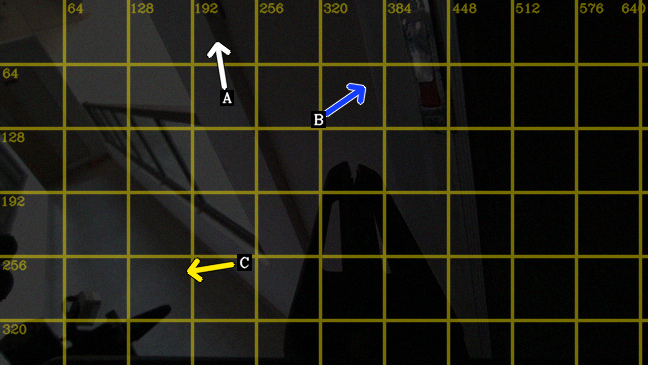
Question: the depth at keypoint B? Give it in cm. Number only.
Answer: 56.1

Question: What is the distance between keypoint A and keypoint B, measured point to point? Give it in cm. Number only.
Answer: 45.8

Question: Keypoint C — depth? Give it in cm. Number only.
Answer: 264.1

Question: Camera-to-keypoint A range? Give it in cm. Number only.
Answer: 81.9

